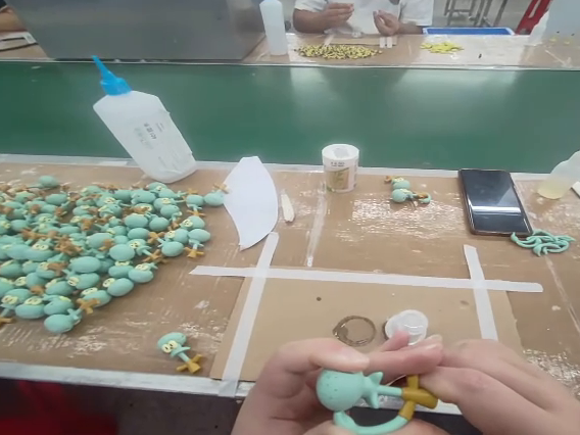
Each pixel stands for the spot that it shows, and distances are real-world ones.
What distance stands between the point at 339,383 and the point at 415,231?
323 mm

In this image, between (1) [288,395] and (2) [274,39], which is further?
(2) [274,39]

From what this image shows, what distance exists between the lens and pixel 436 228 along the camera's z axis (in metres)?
0.406

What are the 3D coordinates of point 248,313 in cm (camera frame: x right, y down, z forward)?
(-4.3, 13.6, 34.2)

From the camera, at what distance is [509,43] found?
998 millimetres

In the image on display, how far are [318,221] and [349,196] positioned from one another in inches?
3.01

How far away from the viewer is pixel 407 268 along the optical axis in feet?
1.179

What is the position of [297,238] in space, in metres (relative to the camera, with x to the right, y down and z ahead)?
(0.011, 0.037, 0.423)

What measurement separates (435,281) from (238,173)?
1.242 feet

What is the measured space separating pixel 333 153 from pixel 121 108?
27.2 centimetres

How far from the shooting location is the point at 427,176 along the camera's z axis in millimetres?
489

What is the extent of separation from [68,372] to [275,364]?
0.292 meters

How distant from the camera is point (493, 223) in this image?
1.281 feet

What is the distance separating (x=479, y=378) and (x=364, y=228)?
1.023 feet

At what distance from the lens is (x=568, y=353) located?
10.26 inches

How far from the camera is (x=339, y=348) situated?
5.21 inches

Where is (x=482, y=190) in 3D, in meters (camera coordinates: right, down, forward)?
(0.282, -0.053, 0.443)

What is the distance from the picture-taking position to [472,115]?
181.9 centimetres

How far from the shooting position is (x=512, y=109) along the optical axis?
185.6 centimetres
